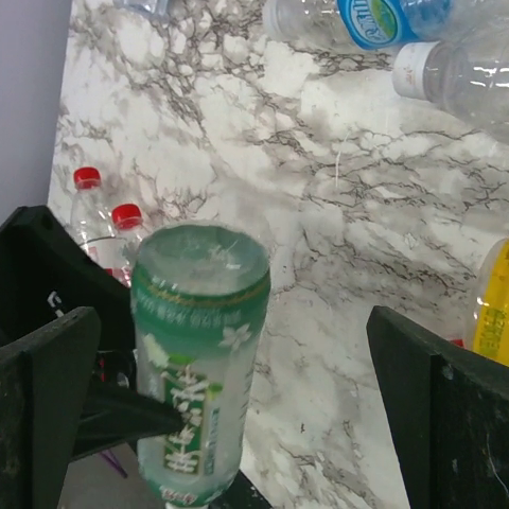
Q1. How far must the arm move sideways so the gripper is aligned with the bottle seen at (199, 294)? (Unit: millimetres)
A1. 14 millimetres to the left

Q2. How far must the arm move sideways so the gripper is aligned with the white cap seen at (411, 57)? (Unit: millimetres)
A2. 97 millimetres to the right

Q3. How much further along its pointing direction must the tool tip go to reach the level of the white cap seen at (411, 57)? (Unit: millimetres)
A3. About 163 millimetres

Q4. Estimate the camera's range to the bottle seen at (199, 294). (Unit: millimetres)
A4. About 188 millimetres

